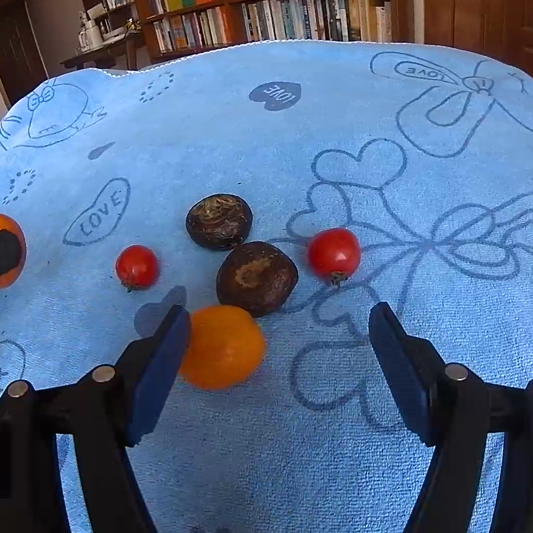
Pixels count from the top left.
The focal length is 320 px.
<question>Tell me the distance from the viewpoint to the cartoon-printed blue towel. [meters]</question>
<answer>roughly 0.162 meters</answer>
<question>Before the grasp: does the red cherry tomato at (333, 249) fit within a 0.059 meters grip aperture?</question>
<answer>yes</answer>
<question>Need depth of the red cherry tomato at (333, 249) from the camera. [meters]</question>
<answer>roughly 0.159 meters</answer>
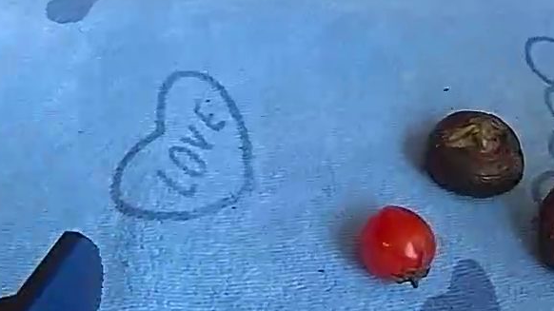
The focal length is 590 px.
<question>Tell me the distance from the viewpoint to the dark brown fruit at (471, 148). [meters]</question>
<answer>roughly 0.227 meters</answer>
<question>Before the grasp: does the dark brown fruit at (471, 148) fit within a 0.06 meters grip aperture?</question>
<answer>yes</answer>
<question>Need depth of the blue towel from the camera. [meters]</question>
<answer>roughly 0.283 meters</answer>
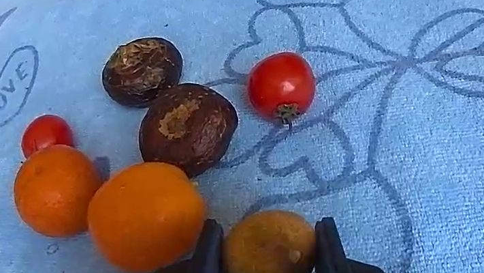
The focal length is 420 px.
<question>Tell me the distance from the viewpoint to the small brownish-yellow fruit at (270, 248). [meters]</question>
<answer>roughly 0.107 meters</answer>
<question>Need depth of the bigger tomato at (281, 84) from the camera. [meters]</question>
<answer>roughly 0.164 meters</answer>
